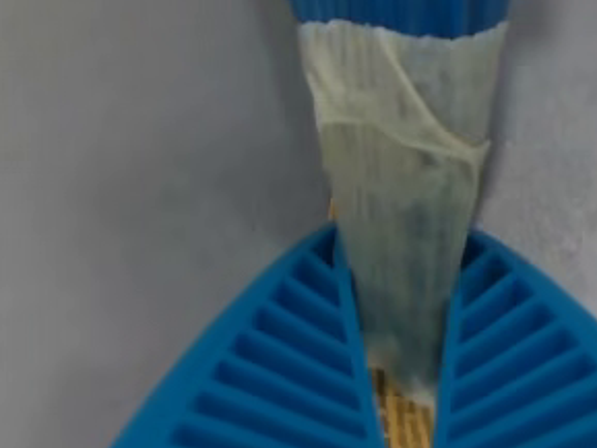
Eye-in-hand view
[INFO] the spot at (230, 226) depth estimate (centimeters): 21.6
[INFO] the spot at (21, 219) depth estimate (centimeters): 21.8
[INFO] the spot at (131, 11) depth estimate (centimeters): 20.2
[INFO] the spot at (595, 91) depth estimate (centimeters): 20.1
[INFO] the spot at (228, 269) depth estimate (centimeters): 22.0
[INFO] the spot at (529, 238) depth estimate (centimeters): 21.3
